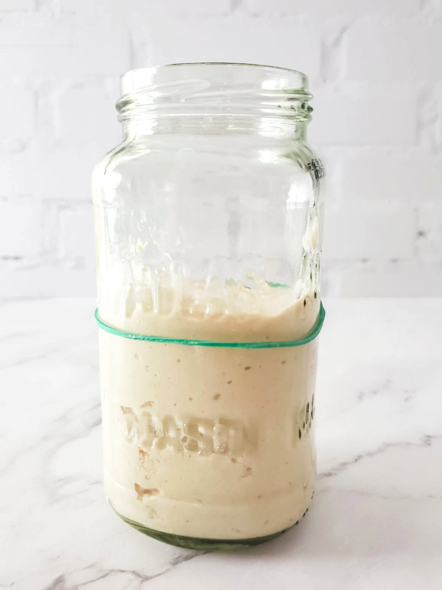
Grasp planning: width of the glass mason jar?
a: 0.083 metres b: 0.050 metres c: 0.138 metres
a
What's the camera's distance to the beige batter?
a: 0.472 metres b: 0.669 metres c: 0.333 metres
c
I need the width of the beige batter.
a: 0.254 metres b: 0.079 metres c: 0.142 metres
b
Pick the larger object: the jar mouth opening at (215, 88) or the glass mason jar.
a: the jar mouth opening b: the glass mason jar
b
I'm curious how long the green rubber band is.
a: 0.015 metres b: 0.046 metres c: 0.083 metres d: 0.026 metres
c
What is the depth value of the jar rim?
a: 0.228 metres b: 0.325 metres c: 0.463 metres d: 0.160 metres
b
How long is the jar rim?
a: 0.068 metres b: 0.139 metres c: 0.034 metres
a
